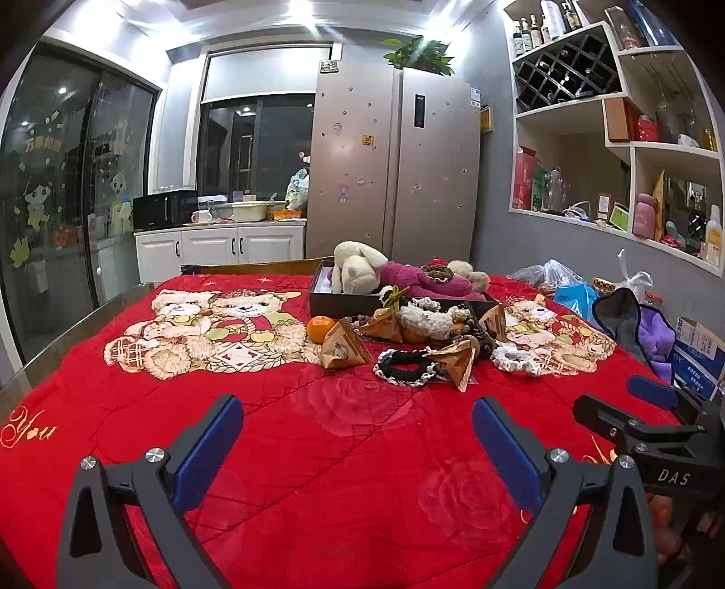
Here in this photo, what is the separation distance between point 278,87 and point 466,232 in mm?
1842

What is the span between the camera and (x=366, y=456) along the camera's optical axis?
0.192 m

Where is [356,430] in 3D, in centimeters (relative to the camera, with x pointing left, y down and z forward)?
(0.0, 9.9, 21.9)

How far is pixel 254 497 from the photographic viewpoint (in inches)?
5.82

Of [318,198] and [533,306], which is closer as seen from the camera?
[533,306]

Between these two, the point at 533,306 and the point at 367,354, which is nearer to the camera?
the point at 367,354

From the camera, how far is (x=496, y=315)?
39.0cm

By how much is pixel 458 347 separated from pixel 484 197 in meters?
1.392

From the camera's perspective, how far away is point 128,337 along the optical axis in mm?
303

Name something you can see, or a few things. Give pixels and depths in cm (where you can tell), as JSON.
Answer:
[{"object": "red blanket", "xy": [317, 453], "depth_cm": 19.3}, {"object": "black scrunchie", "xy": [403, 364], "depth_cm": 31.7}, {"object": "dark box", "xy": [344, 301], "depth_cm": 41.8}, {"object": "cardboard box", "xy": [700, 358]}, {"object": "orange", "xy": [319, 328]}, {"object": "white scrunchie", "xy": [514, 358]}]

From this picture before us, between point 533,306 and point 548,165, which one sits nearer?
point 533,306

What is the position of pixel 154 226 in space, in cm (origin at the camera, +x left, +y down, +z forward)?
(145.9, -62.1, 155.3)

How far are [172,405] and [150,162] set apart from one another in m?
2.481

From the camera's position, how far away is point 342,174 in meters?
1.242

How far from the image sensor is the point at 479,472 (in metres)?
0.173

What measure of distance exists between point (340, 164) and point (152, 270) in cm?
157.0

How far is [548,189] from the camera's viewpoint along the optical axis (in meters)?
0.928

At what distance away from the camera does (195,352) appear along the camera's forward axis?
11.71 inches
